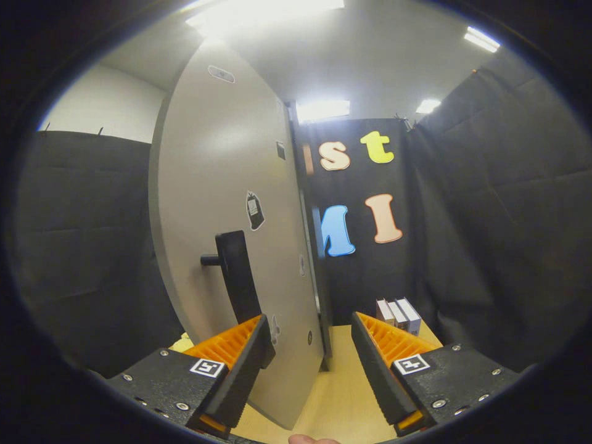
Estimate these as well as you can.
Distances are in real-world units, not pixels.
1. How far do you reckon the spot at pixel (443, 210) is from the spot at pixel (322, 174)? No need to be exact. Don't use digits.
Seven hundred nineteen millimetres.
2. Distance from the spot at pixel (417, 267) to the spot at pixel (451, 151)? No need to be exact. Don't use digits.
Seven hundred eighty-three millimetres.
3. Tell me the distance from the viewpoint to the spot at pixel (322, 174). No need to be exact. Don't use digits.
One thousand one hundred seventeen millimetres.
